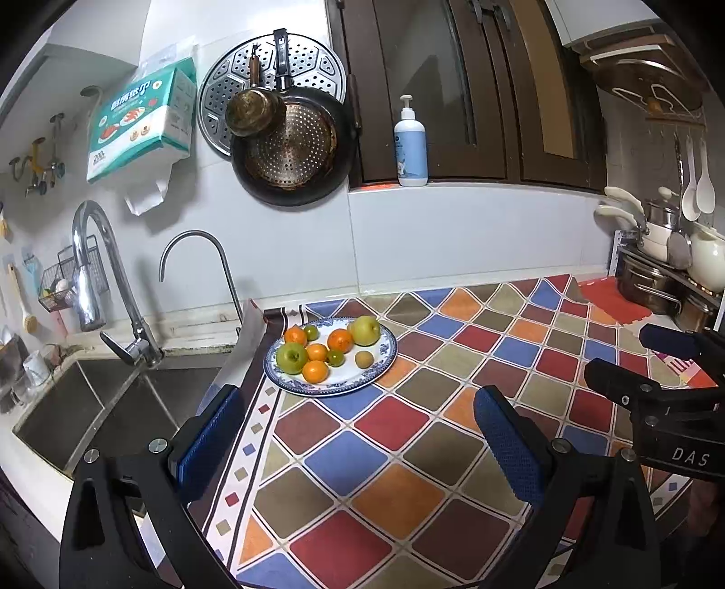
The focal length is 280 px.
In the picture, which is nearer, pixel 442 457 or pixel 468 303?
pixel 442 457

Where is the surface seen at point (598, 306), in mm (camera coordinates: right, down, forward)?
(573, -4, 484)

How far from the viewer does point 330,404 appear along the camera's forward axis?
35.9cm

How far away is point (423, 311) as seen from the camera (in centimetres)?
55.1

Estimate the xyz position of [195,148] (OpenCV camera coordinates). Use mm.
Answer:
(-328, -317, 418)

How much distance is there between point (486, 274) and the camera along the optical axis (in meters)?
0.567

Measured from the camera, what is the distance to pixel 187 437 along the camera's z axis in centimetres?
6.8

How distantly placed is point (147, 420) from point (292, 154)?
0.534 m

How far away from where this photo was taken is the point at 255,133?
36.8cm

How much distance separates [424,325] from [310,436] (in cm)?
30.1

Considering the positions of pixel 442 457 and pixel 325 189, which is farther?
pixel 325 189

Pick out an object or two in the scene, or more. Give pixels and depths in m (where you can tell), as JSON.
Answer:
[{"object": "kiwi", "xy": [364, 358], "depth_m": 0.414}, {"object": "sink", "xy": [104, 408]}, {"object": "blue-rimmed white plate", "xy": [363, 381], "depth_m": 0.377}]

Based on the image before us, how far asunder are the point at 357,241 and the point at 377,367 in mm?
251

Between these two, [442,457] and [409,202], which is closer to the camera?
[442,457]

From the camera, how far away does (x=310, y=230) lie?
514mm

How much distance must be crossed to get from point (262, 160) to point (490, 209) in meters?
0.451

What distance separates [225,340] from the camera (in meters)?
0.550

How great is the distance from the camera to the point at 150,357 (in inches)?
19.86
